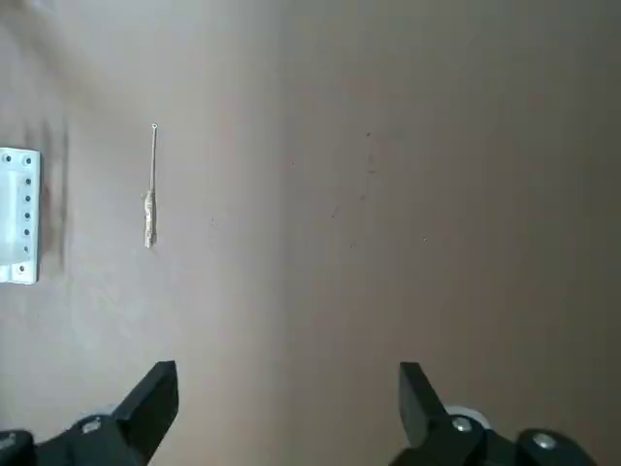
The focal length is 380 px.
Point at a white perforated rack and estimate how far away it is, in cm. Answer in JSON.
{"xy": [20, 164], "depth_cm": 59.1}
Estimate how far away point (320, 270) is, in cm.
59.6
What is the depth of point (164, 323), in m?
0.620
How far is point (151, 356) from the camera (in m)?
0.627
